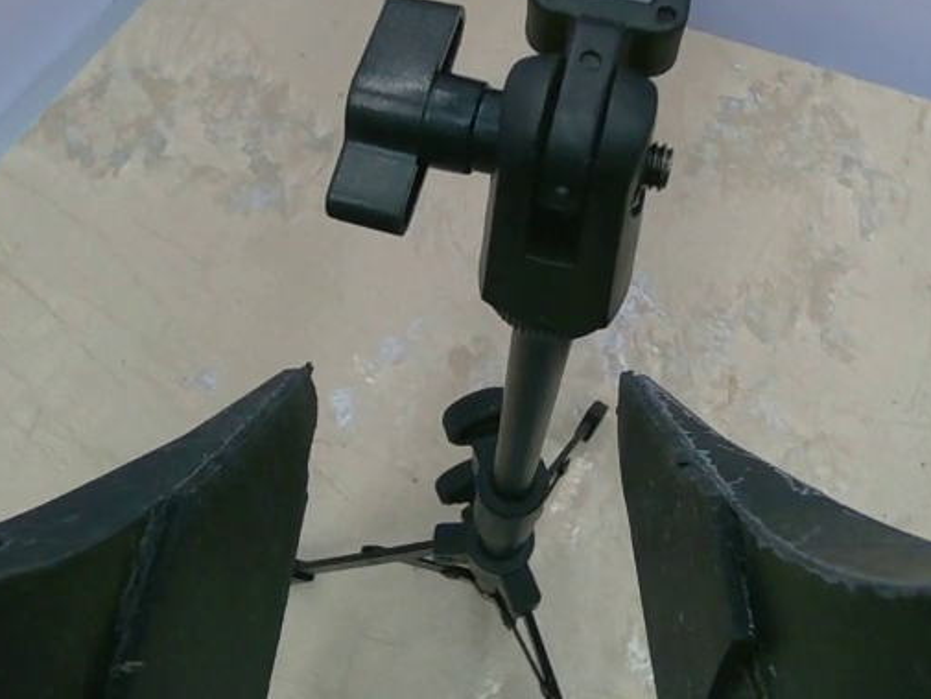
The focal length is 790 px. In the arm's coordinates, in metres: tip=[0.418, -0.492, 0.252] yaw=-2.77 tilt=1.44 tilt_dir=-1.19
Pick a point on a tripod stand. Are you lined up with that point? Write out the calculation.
Tripod stand: at (568, 135)
Where the gripper would land if lowered straight down: (465, 393)
Gap right in the picture ~ 0.014 m
Gap up in the picture ~ -0.003 m
Picture right, in the arm's axes = (cos(yaw), sin(yaw)) = (cos(-2.77), sin(-2.77)) = (-0.932, -0.363)
Picture up, in the arm's axes = (-sin(yaw), cos(yaw)) = (0.363, -0.932)
Move = gap right * picture right + gap up * picture up = 0.014 * (-0.932, -0.363) + (-0.003) * (0.363, -0.932) = (-0.014, -0.002) m
Target = tip + move = (0.418, -0.492) + (-0.014, -0.002) = (0.404, -0.494) m
Distance to move = sqrt((-0.014)**2 + (-0.002)**2) = 0.014 m
Lined up (within 0.02 m)? 0.014 < 0.02, so yes
